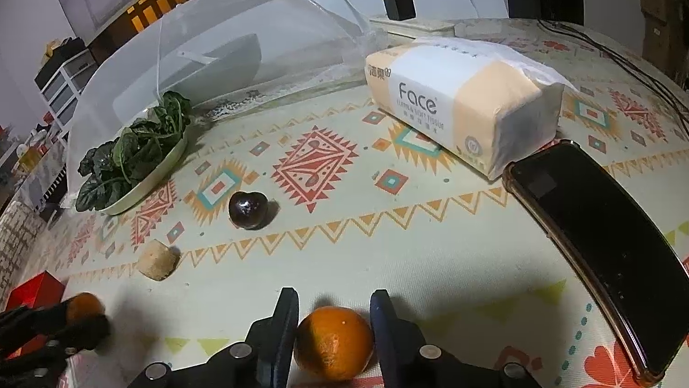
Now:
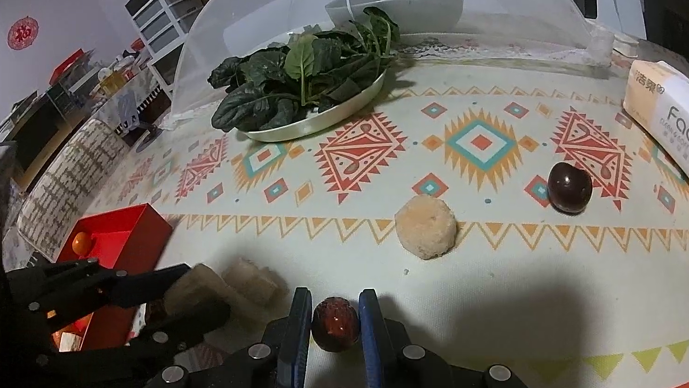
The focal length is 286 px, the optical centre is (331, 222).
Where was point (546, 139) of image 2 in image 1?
[268, 168]
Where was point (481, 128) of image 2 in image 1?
[223, 174]
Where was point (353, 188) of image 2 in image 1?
[141, 241]
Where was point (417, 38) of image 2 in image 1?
[213, 103]
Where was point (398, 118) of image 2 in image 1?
[179, 181]
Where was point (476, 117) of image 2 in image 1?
[225, 165]
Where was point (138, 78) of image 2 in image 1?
[51, 152]
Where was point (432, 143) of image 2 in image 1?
[189, 197]
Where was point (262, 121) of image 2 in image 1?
[104, 201]
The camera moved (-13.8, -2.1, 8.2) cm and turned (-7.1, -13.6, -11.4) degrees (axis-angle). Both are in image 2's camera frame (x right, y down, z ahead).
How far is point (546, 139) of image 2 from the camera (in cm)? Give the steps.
Match in image 1: (268, 168)
Lens distortion: too large to triangulate
Estimated depth ≈ 15.5 cm
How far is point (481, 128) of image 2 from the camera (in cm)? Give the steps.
Match in image 1: (223, 174)
Lens distortion: too large to triangulate
Estimated depth ≈ 18.2 cm
